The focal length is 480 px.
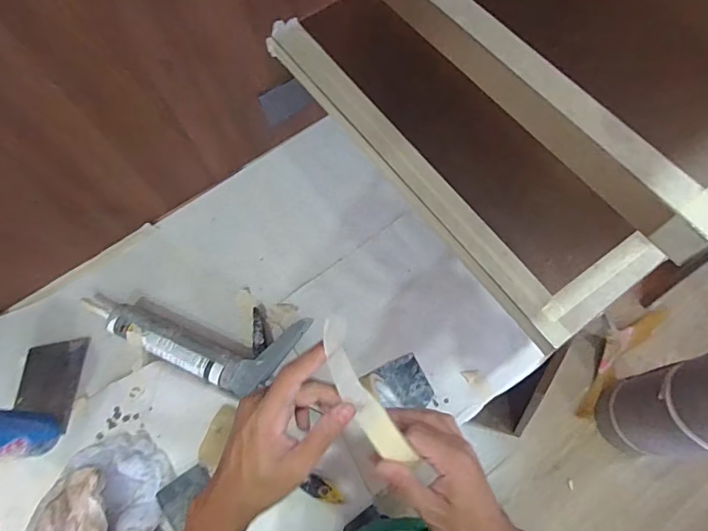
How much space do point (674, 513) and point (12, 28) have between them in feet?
6.091

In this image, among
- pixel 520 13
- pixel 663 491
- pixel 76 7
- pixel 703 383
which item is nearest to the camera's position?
pixel 520 13

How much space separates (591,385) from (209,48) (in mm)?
1436

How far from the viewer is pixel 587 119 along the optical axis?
0.305 meters

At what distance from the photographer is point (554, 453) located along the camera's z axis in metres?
1.449

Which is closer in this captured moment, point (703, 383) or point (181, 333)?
point (181, 333)

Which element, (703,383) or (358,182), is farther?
(703,383)

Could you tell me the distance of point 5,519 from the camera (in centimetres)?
76.3

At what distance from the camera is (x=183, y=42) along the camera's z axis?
2.247 feet

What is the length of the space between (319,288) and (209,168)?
315 millimetres

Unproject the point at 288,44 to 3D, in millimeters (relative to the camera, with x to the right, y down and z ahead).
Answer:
(-101, -349, 748)

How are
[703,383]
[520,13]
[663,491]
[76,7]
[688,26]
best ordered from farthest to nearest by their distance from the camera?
1. [663,491]
2. [703,383]
3. [76,7]
4. [520,13]
5. [688,26]

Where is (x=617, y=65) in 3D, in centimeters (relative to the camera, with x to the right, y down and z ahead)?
(29.2, -22.1, 50.9)

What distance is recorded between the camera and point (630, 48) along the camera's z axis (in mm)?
496

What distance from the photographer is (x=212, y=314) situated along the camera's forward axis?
840 millimetres

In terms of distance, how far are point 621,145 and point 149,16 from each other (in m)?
0.610

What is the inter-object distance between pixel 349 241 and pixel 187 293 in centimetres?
30.3

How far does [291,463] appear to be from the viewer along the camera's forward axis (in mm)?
384

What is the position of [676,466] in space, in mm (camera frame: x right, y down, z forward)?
(960, 596, 1388)

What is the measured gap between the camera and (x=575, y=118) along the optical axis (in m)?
0.307

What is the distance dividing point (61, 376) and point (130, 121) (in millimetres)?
454

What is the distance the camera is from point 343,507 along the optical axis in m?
0.735

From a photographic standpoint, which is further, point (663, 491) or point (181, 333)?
point (663, 491)
